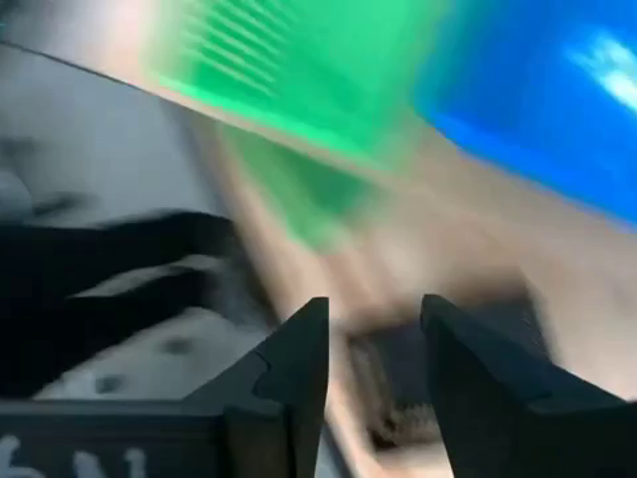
Depth reading at pixel (499, 263)?
[A] 0.352 meters
[B] 0.185 meters
[C] 0.668 meters
A

Let me know the depth of pixel (291, 355).
[A] 0.008 meters
[B] 0.017 meters
[C] 0.073 meters
[D] 0.036 meters
C

Along the viewing direction, how far away is pixel (543, 319)?
[A] 0.769 meters
[B] 0.225 meters
[C] 0.511 meters
[D] 0.339 meters
D

Please tell me the depth of pixel (554, 275) as seen from the camera.
[A] 0.572 meters
[B] 0.336 meters
B

What's the depth to pixel (248, 247)?
[A] 0.127 meters
[B] 0.239 meters
[C] 0.449 meters
C

Need the closer of pixel (307, 264) and pixel (169, 146) to the camera.
[A] pixel (307, 264)
[B] pixel (169, 146)
A

